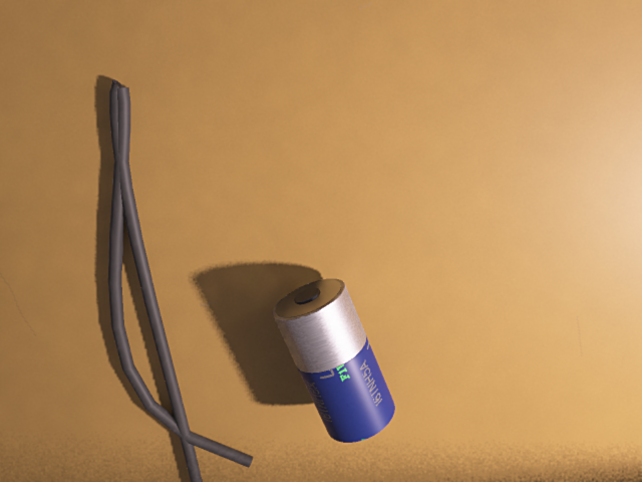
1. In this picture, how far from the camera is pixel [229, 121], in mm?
174 millimetres
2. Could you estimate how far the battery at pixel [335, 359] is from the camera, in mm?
171 millimetres
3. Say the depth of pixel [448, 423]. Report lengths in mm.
208 millimetres
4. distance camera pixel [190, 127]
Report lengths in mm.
175 millimetres
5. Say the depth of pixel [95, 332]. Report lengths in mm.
199 millimetres
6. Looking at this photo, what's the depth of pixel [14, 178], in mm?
182 millimetres
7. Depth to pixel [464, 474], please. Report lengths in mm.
216 millimetres
